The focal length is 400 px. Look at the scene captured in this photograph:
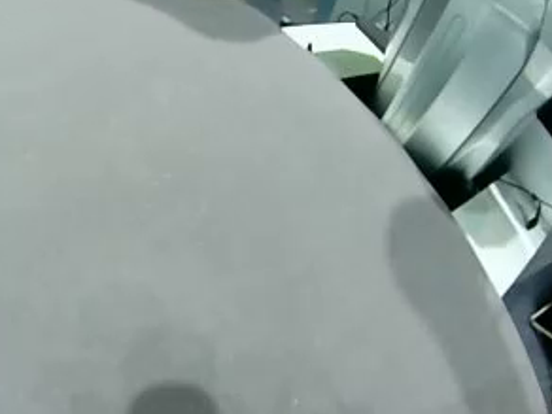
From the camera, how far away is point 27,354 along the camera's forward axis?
0.801ft

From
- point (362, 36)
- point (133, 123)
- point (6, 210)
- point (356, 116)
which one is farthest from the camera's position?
point (362, 36)

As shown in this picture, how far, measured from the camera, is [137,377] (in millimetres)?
266

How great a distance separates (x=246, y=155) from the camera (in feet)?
1.38

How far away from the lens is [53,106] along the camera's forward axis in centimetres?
38.5

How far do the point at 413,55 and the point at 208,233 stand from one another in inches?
25.77

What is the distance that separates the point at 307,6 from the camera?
234.1 centimetres

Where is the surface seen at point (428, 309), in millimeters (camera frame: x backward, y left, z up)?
(-393, -166, -95)

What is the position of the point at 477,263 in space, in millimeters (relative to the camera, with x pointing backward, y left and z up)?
(-458, -259, -54)

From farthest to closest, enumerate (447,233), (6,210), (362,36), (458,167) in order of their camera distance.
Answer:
(362,36) > (458,167) > (447,233) > (6,210)

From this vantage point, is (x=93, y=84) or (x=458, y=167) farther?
(x=458, y=167)

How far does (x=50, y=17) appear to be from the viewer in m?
0.48

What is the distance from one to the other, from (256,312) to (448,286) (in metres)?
0.24

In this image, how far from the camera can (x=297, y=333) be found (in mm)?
330

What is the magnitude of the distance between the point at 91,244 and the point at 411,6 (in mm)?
794

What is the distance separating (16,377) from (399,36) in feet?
3.00

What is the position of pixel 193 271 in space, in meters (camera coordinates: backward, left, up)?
(-0.329, 0.069, -0.054)

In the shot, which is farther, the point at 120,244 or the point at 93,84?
the point at 93,84

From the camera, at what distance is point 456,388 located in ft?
1.17

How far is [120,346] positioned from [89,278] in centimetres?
6.3

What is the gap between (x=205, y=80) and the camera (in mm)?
471

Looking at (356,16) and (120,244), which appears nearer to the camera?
(120,244)

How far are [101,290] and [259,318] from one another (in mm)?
134
